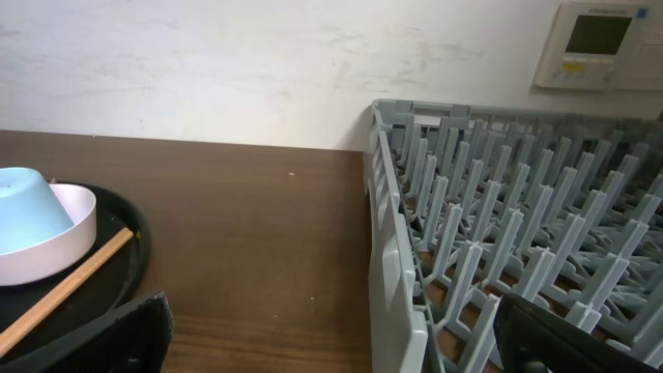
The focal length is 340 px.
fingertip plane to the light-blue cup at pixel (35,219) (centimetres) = 19
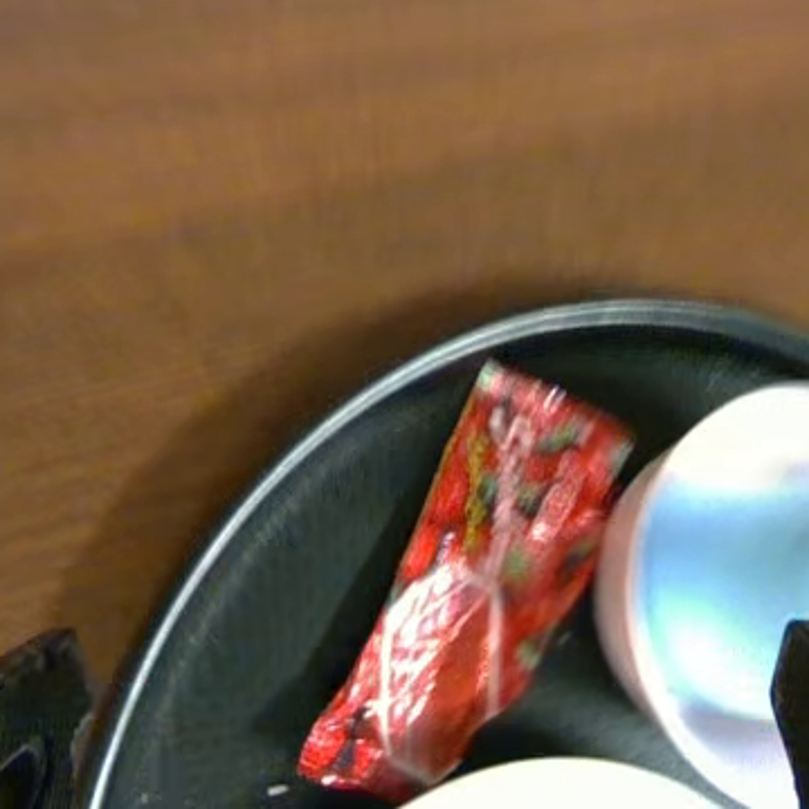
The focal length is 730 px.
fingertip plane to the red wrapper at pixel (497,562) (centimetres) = 11
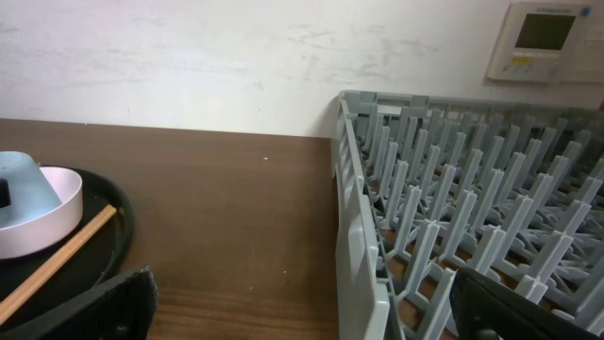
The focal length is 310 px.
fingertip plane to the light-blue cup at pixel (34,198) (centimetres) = 19
